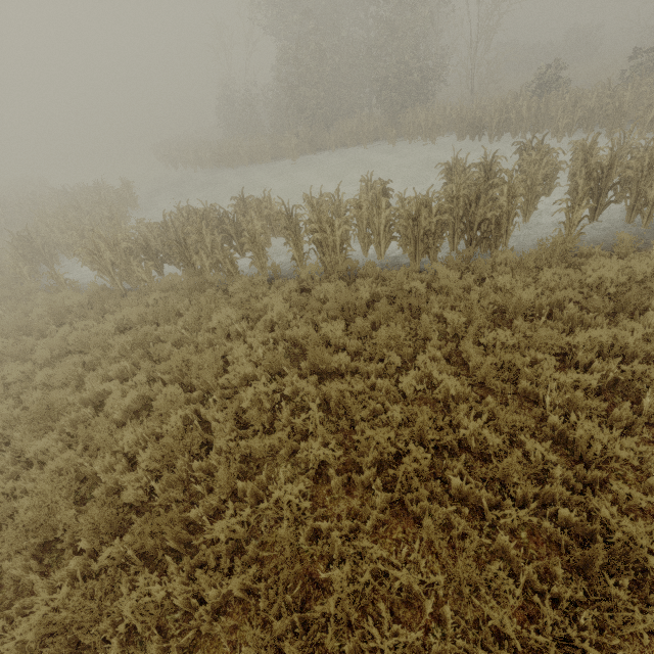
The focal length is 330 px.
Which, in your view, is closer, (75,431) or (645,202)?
(75,431)

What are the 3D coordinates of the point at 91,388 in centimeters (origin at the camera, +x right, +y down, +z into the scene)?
(-488, 128, 677)

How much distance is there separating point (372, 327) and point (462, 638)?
16.1ft

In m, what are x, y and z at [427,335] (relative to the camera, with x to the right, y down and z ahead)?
(1.99, 0.17, 6.45)

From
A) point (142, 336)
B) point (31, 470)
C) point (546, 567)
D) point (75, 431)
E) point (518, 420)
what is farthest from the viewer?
point (142, 336)

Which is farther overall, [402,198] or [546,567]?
[402,198]

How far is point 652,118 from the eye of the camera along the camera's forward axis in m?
12.8

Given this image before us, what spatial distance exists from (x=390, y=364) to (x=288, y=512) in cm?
311

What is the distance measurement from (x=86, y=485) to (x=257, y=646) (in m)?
3.81

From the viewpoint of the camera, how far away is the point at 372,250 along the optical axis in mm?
10266

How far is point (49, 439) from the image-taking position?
5.93 metres

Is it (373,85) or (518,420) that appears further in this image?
(373,85)

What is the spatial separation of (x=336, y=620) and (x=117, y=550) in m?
2.90

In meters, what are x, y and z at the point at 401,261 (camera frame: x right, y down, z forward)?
(2.11, -1.87, 9.30)

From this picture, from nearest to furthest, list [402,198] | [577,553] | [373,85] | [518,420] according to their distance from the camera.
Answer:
1. [577,553]
2. [518,420]
3. [402,198]
4. [373,85]

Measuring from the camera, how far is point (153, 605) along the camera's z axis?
11.9ft

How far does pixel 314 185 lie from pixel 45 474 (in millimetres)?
16955

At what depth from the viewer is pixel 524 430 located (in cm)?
432

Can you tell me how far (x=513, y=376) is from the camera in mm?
5191

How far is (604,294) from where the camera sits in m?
6.11

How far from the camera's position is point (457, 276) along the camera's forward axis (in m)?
7.00
